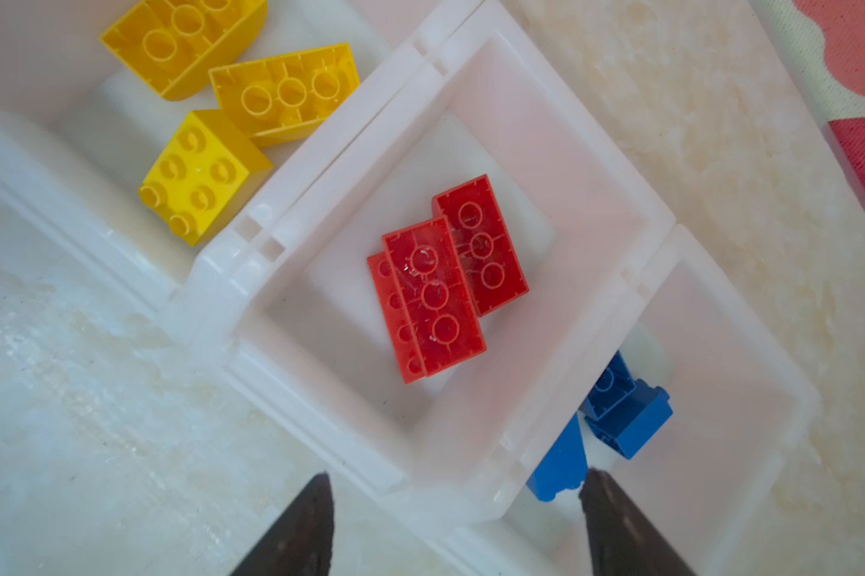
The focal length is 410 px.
> Suppose the wrist-camera picture is spun 180 degrees. Of the long red plastic brick at (490, 264) or the small blue brick at (563, 467), which ends up closer to the image's top?
the small blue brick
> Which side of the blue square plastic brick at (611, 390) is its near side to the gripper, left or right, as the camera sees it?
left
> If this image were projected onto a see-through screen, is the blue square plastic brick at (611, 390) on the right or left for viewers behind the screen?
left
